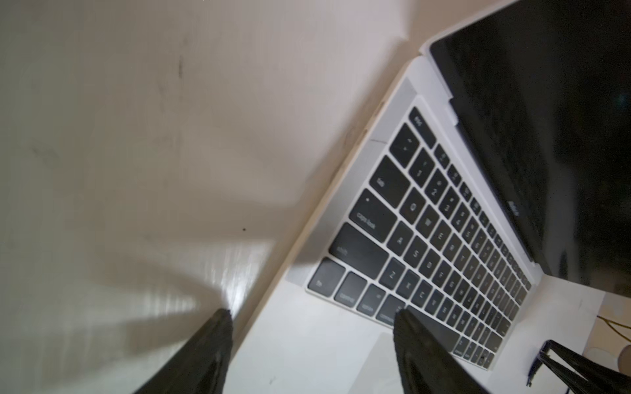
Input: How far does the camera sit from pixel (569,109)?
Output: 10.3cm or so.
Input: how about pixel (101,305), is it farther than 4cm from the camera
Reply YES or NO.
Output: YES
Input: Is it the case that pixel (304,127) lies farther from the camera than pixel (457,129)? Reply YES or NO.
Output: NO
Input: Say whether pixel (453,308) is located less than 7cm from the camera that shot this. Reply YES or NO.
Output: NO
